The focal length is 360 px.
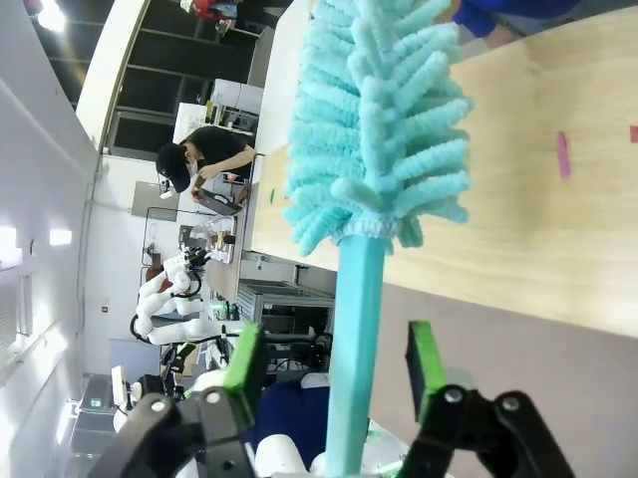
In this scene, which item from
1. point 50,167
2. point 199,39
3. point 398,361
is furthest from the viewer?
point 199,39

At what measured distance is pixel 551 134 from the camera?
192mm

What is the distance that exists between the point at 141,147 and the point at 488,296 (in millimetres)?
5960

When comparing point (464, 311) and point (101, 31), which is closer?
point (464, 311)

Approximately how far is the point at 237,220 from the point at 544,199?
2109 millimetres

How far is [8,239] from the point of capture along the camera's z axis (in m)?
2.061

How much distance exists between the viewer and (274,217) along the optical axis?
629 mm

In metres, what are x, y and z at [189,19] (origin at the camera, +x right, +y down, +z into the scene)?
(-2.088, -3.647, 4.749)

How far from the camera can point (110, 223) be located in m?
5.098

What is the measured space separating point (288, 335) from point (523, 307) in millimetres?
2321

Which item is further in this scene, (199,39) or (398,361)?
(199,39)

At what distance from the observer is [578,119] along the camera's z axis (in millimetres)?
173

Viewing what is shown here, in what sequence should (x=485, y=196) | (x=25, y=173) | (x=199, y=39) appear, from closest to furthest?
(x=485, y=196) < (x=25, y=173) < (x=199, y=39)

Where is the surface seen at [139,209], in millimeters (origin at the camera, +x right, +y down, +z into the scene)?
(-2943, -586, 5367)

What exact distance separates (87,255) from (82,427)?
8.812 feet

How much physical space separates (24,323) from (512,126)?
12.214 feet

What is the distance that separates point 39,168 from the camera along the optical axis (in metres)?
2.664

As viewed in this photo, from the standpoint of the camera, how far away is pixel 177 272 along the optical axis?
7.394 ft

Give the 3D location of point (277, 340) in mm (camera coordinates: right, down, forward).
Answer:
(-282, 638, 2364)

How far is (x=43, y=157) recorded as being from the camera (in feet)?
8.903

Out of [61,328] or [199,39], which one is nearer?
[61,328]

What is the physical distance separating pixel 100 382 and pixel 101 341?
29.89 inches

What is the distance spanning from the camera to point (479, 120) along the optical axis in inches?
9.74
